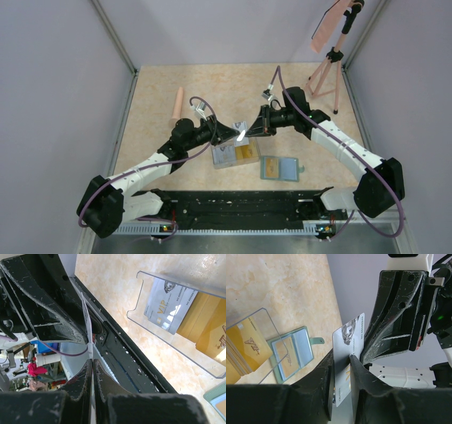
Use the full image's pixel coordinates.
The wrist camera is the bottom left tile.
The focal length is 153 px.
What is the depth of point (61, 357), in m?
1.060
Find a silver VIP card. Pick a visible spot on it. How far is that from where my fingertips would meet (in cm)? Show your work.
Where the fingertips would meet: at (93, 361), depth ~ 14.9 cm
Silver VIP card: at (168, 307), depth ~ 27.8 cm
Forward = object depth - fingertip depth = 27.8 - 14.9 = 12.9 cm
Right of the fingertips ~ 13.5 cm
Down from the fingertips ~ -8.0 cm
Straight-line distance = sqrt(forward**2 + right**2 + down**2) = sqrt(12.9**2 + 13.5**2 + (-8.0)**2) = 20.3 cm
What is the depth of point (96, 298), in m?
0.548
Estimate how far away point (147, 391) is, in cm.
39.4
